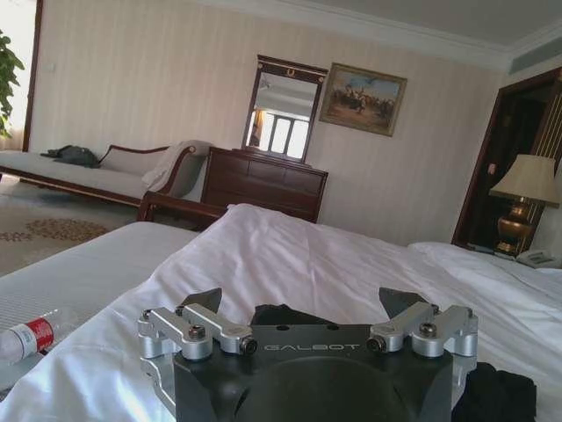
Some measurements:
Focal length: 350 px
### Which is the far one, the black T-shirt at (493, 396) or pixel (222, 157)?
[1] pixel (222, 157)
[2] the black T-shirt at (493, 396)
[1] pixel (222, 157)

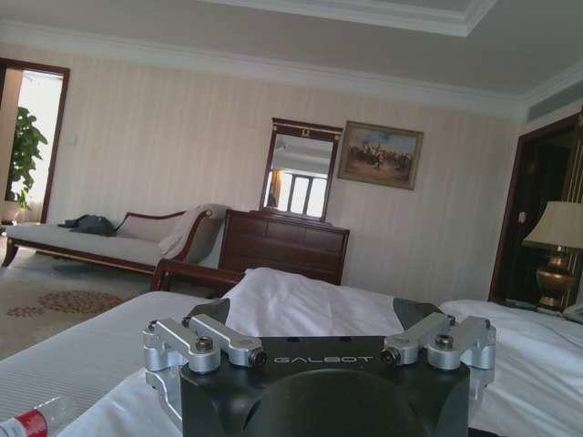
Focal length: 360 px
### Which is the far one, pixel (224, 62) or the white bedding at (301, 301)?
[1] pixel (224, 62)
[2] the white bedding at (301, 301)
[1] pixel (224, 62)

